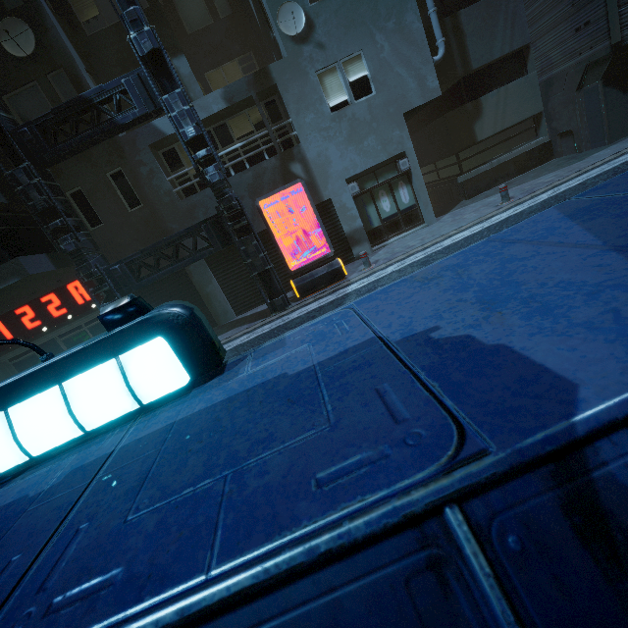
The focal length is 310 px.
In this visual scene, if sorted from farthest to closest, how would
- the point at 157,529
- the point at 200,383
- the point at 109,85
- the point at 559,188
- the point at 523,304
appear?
the point at 559,188, the point at 109,85, the point at 200,383, the point at 523,304, the point at 157,529

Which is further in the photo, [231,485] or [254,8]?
[254,8]

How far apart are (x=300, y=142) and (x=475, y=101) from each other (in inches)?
296

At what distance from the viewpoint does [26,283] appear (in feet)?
30.0

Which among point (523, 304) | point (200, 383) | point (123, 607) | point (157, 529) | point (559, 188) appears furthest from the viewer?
point (559, 188)

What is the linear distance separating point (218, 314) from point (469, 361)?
11975 millimetres

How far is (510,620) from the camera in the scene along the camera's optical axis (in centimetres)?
50

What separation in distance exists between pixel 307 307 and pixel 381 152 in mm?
6402

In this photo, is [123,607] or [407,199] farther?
[407,199]

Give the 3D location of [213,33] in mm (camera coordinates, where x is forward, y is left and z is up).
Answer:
(13359, 4279, 11919)

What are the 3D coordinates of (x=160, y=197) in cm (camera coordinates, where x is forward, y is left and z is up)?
(1077, 527, 399)

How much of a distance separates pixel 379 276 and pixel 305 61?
7.49 metres

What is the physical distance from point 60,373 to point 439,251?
8.93 m

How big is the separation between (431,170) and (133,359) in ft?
57.9

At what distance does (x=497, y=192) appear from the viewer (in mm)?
12266

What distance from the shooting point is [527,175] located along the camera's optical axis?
42.0 ft

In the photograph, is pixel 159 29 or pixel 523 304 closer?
pixel 523 304

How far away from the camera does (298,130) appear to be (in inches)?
422

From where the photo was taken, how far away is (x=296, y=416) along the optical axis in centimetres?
96

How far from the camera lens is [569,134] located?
12469mm

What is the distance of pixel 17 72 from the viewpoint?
9.40m

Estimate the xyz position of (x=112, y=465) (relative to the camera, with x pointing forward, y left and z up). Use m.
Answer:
(1.19, 0.76, -0.57)

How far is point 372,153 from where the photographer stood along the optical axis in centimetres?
1118
